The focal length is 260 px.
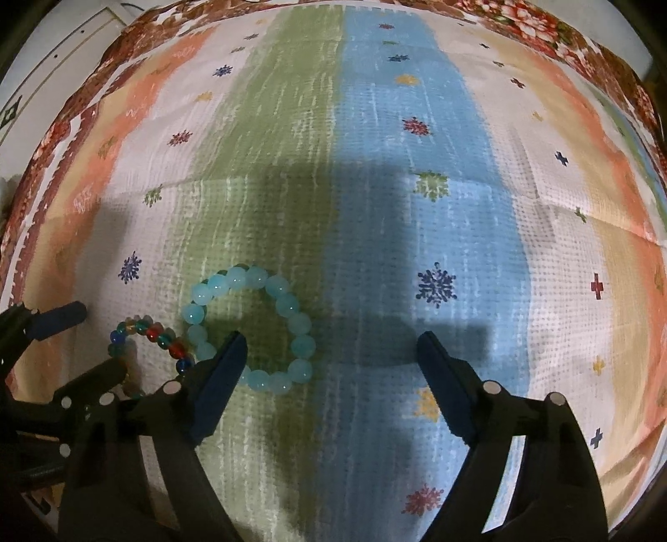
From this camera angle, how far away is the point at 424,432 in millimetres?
100

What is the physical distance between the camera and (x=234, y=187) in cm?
14.5

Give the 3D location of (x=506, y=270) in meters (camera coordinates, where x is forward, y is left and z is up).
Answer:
(0.121, -0.097, 0.000)

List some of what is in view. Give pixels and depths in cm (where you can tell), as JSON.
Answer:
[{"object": "pale aqua bead bracelet", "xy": [250, 329]}, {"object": "striped tablecloth", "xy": [417, 125], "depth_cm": 15.4}]

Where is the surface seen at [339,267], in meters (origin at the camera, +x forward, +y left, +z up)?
(0.128, -0.003, 0.001)

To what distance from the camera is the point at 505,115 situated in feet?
0.52

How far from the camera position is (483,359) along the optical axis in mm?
109

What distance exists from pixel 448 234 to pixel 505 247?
0.125 ft

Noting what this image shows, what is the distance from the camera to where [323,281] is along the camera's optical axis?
126mm

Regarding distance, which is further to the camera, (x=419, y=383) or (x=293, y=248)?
(x=293, y=248)

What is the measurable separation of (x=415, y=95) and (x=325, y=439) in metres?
0.24

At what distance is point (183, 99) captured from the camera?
0.618ft

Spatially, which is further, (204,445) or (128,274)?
(128,274)

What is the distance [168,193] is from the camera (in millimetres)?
149

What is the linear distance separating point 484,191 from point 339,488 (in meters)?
0.19

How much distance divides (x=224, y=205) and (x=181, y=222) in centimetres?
3.3

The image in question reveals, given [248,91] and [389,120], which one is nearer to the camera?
[389,120]

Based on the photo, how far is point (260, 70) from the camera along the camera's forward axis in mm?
191
